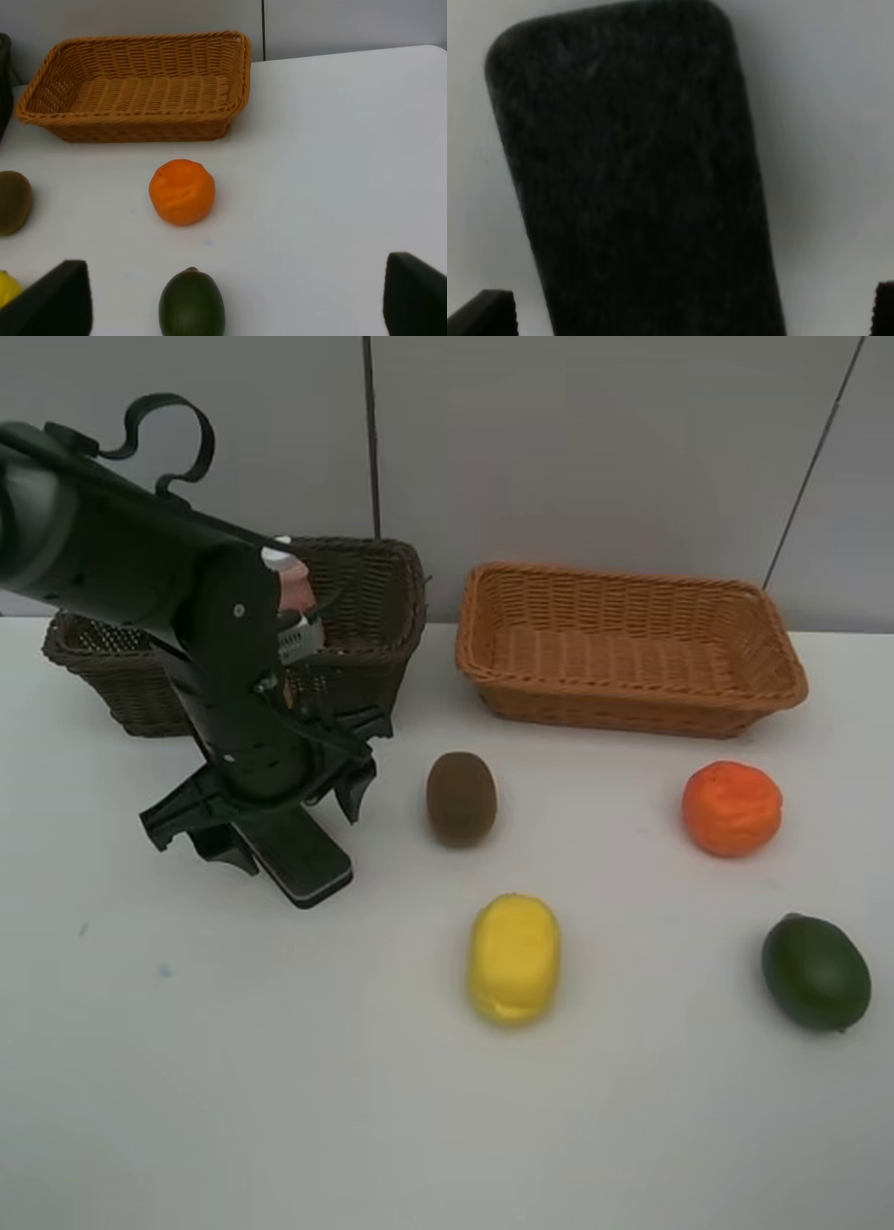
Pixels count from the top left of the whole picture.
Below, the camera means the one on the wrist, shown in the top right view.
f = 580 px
What's the distance between the eraser block @ 632,195 and pixel 793,54?
46 mm
Tell me the distance from the camera to pixel 689,164.
112 mm
What depth would a depth sensor at the camera report for the eraser block @ 632,195?
111 mm
